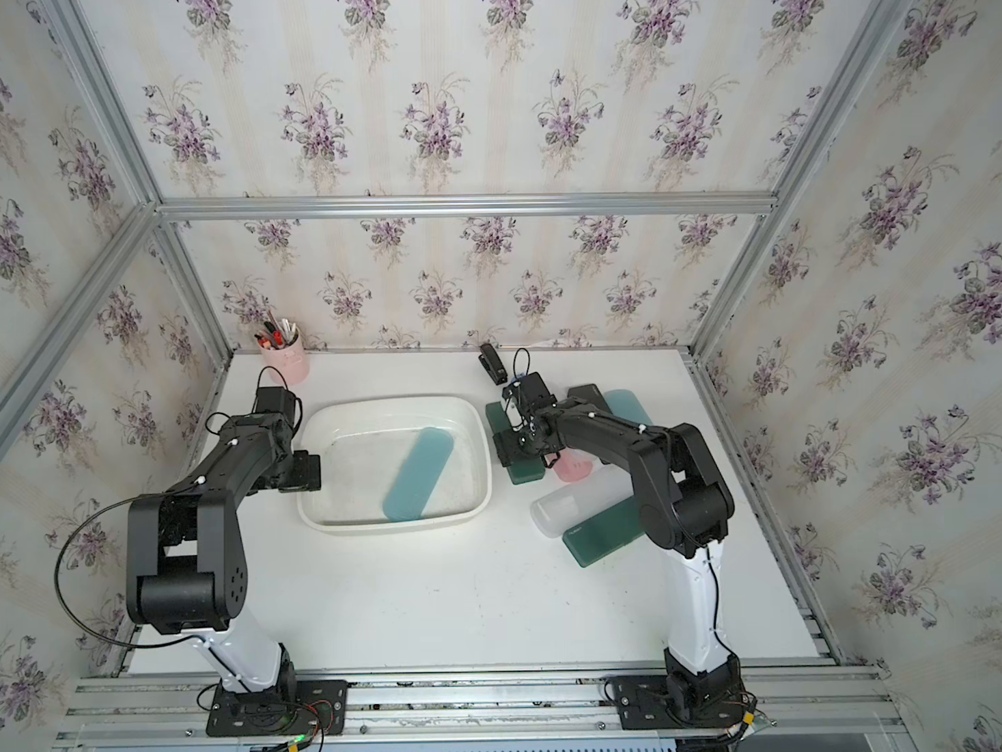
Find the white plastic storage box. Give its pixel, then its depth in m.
(364, 441), 1.060 m
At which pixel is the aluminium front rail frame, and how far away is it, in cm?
(817, 724), 74.2 cm
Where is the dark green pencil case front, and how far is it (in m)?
(591, 541), 0.909 m
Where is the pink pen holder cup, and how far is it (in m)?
(292, 359), 1.099 m
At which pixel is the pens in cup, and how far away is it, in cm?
(271, 339), 108.0 cm
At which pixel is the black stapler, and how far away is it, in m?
(492, 363), 1.163 m
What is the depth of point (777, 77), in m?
0.825
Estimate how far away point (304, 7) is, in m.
0.752
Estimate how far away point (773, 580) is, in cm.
89.5
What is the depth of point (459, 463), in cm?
102.0
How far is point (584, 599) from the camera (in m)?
0.860
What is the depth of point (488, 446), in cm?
96.0
